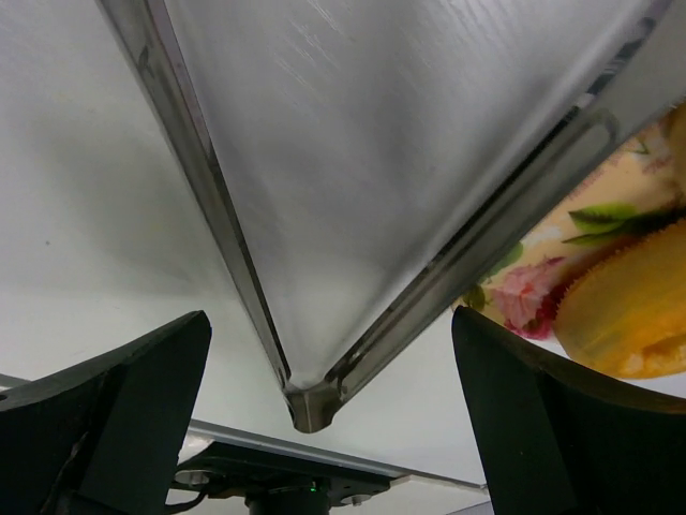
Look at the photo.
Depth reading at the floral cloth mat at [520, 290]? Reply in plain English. Roughly 16.1 cm from the viewpoint.
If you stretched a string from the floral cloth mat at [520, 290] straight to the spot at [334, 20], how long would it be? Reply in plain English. About 11.7 cm, straight-line.
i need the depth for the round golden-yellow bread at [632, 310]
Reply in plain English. Around 13.7 cm.
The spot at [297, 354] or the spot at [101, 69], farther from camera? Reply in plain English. The spot at [297, 354] is farther.
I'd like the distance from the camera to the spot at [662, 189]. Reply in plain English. Somewhere near 13.0 cm.
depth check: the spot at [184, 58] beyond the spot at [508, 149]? no
